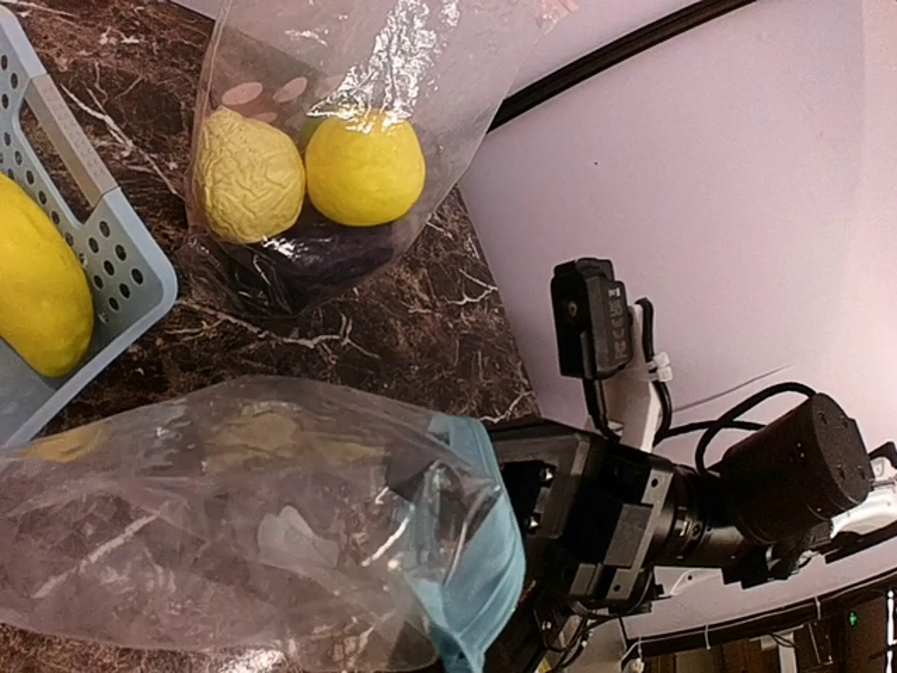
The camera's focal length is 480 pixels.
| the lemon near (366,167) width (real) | 7.0 centimeters |
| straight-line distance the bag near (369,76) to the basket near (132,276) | 15.4 centimeters |
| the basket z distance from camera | 20.0 centimeters |
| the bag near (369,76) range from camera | 21.7 centimeters |
